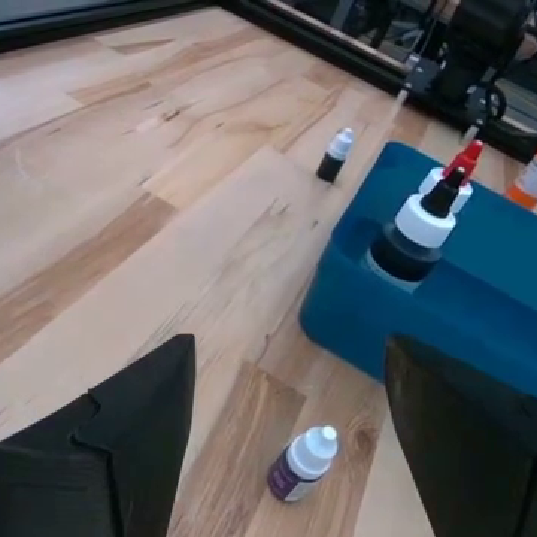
Operator: Estimate the small bottle at (303,463)'s real width, not how big it looks in the image. I need it in millimetres. A rough figure will do. Tell me briefly.
Robot: Maybe 18 millimetres.
Operator: Give an estimate of the distance between the small bottle at (303,463) and the blue bin at (530,305). I need it in millimetres. A rough figure will do. Tell me briefly.
Robot: Somewhere around 298 millimetres.
